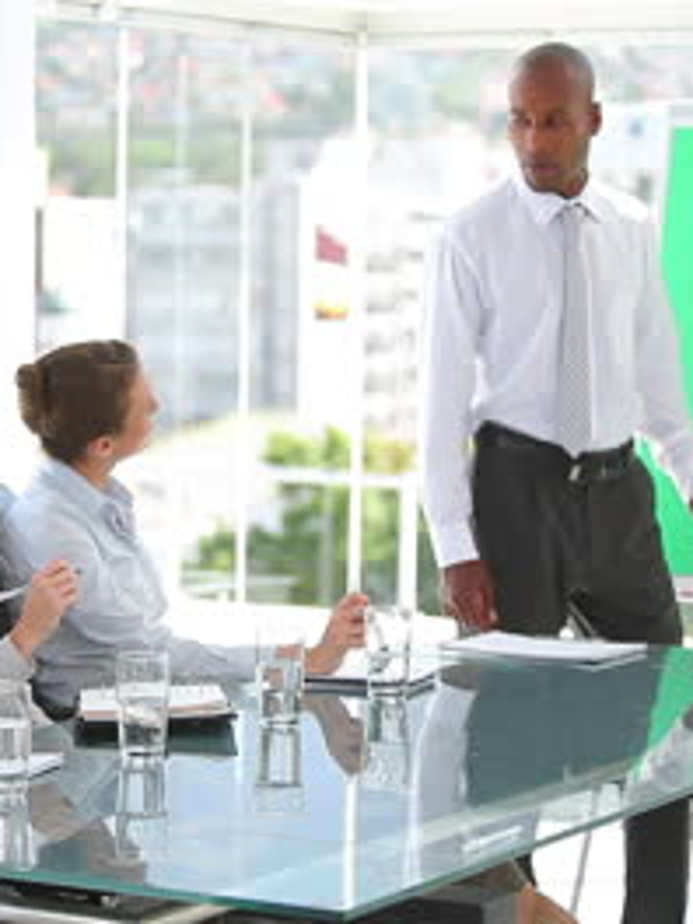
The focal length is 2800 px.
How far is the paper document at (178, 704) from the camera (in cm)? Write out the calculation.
Edges: (77, 705), (230, 700)
Actual size ≈ 20.3 cm
Size in the image = √((230 − 77)² + (705 − 700)²) = 153 px
Distance from the camera = focal length × actual size / size in the image = 2800 × 20.3 / 153 = 371.5 cm
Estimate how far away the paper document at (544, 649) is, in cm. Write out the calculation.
Edges: (442, 644), (644, 657)
Actual size ≈ 32.6 cm
Size in the image = √((644 − 442)² + (657 − 644)²) = 202 px
Distance from the camera = focal length × actual size / size in the image = 2800 × 32.6 / 202 = 451.9 cm
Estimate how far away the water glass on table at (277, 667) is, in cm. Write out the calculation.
Edges: (278, 625), (278, 725)
Actual size ≈ 12.9 cm
Size in the image = 725 − 625 = 100 px
Distance from the camera = focal length × actual size / size in the image = 2800 × 12.9 / 100 = 361.2 cm
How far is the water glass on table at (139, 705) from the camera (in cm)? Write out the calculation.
Edges: (142, 650), (142, 760)
Actual size ≈ 12.9 cm
Size in the image = 760 − 650 = 110 px
Distance from the camera = focal length × actual size / size in the image = 2800 × 12.9 / 110 = 328.4 cm
